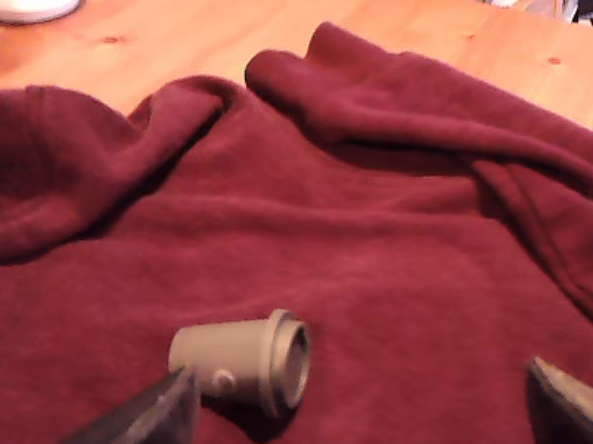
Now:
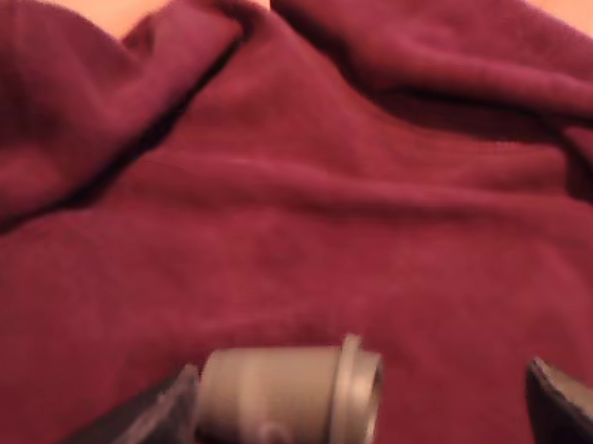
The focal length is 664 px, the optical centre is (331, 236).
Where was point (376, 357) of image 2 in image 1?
[298, 324]
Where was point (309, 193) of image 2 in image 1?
[267, 220]
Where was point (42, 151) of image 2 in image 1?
[64, 196]
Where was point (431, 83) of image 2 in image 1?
[368, 133]
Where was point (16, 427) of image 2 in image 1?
[42, 386]
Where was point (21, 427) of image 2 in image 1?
[45, 386]
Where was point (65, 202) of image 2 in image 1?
[82, 234]
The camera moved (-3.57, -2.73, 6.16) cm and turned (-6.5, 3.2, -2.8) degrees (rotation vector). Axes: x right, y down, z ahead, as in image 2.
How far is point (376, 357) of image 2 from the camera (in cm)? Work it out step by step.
Same point in image 1: (298, 324)
Lens distortion: small
Corrected for the turn = (298, 324) rotated by (6.5, -3.2, 2.8) degrees = (259, 246)
Disparity in x = 259 − 376 = -117 px
Pixels from centre = 259 − 331 = -72 px
Depth = (focal length × move right − pixels from centre × move ahead) ÷ disparity = (664 × (-3.57) − (-72) × 6.16) ÷ (-117) = (-2370.48 − (-443.52)) ÷ (-117) = -1926.96 ÷ (-117) = 16.5 cm
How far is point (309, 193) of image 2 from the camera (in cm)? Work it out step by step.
Same point in image 1: (267, 220)
Lens distortion: small
Corrected for the turn = (267, 220) rotated by (6.5, -3.2, 2.8) degrees = (231, 140)
Disparity in x = 231 − 309 = -78 px
Pixels from centre = 231 − 331 = -100 px
Depth = (focal length × move right − pixels from centre × move ahead) ÷ disparity = (664 × (-3.57) − (-100) × 6.16) ÷ (-78) = (-2370.48 − (-616)) ÷ (-78) = -1754.48 ÷ (-78) = 22.5 cm
